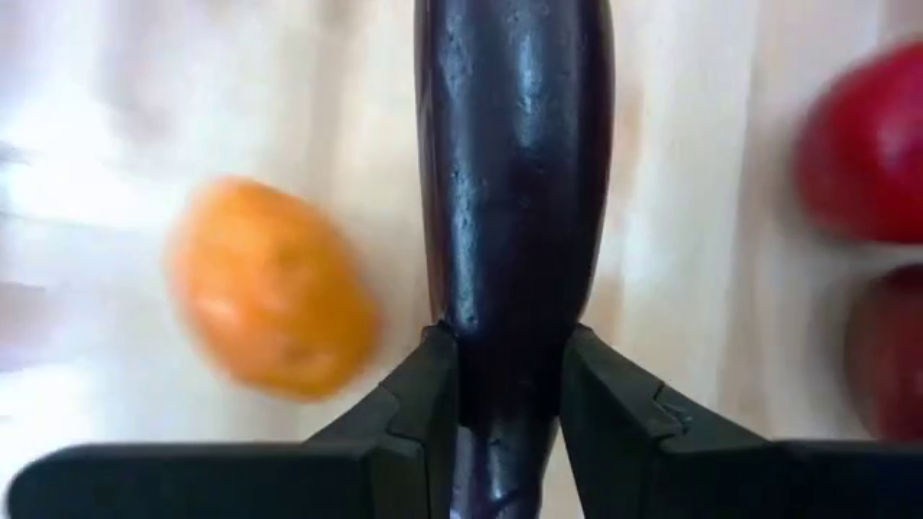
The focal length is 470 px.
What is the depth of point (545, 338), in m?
0.096
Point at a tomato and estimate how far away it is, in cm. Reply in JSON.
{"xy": [860, 143], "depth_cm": 14.9}
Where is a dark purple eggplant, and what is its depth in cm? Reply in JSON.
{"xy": [514, 55], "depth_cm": 8.3}
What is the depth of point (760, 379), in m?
0.191
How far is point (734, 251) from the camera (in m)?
0.194
